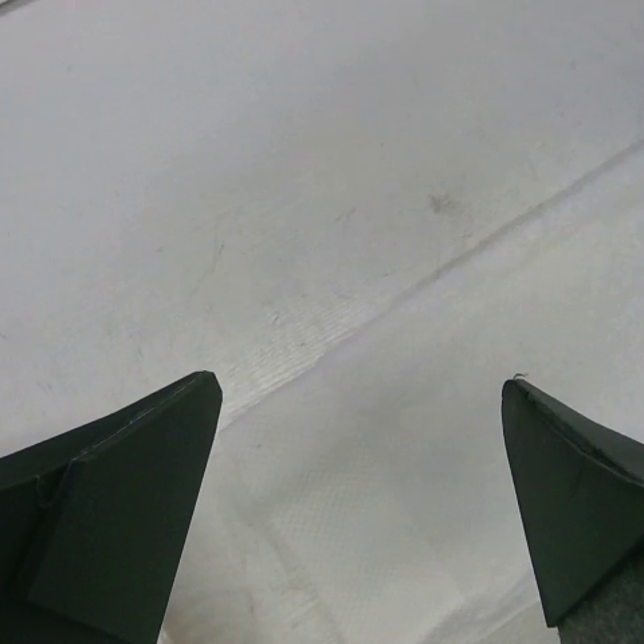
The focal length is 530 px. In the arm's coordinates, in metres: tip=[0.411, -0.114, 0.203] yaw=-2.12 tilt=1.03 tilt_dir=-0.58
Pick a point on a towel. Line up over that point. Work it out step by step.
Towel: pixel (593, 309)
Going straight down, the gripper lands at: (354, 397)
Gap right in the image ≈ 0.156 m
Gap up in the image ≈ 0.059 m
Image right, in the arm's axes = (cos(yaw), sin(yaw)) = (cos(-2.12), sin(-2.12)) = (-0.522, -0.853)
Image up, in the arm's axes = (-sin(yaw), cos(yaw)) = (0.853, -0.522)
Move = gap right × image right + gap up × image up = 0.156 × (-0.522, -0.853) + 0.059 × (0.853, -0.522) = (-0.031, -0.164) m
New position = tip + move = (0.411, -0.114) + (-0.031, -0.164) = (0.380, -0.278) m
Distance to move = √((-0.031)² + (-0.164)²) = 0.167 m
Lined up before moving (within 0.02 m)? 0.167 ≥ 0.02, so no
